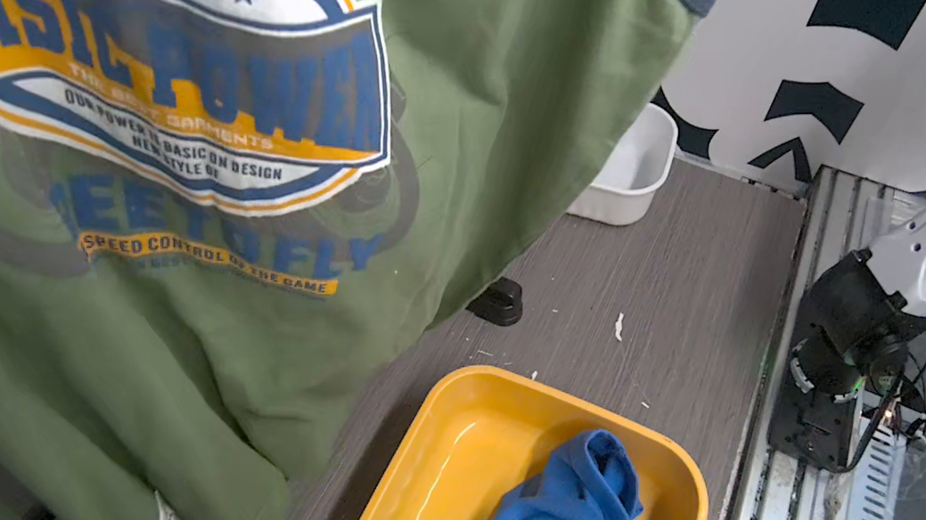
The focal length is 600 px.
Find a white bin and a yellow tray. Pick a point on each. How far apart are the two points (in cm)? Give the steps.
White bin: at (613, 202), depth: about 70.3 cm
Yellow tray: at (495, 420), depth: about 57.3 cm
Gap in the image plane: about 26.4 cm
Depth gap = 70.3 - 57.3 = 13.0 cm
Total distance = sqrt(gap in the image plane^2 + depth gap^2) = sqrt(26.4^2 + 13.0^2) = 29.4 cm
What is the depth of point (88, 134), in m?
0.243
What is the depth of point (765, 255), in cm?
71.8
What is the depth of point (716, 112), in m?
0.811
